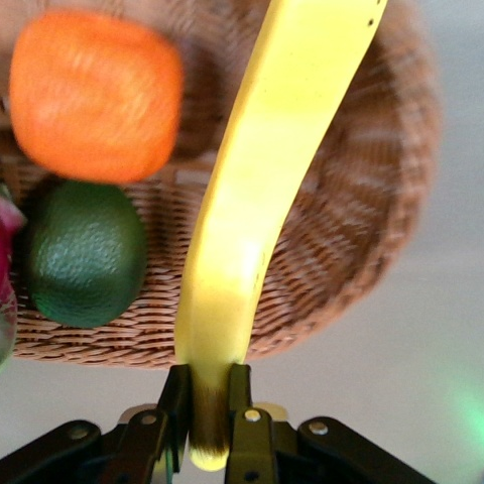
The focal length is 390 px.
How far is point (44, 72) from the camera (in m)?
0.149
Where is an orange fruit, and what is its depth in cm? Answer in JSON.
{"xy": [97, 80], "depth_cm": 14.8}
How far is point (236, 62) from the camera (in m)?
0.199
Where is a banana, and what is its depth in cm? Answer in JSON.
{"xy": [312, 42], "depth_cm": 10.9}
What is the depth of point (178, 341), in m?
0.144
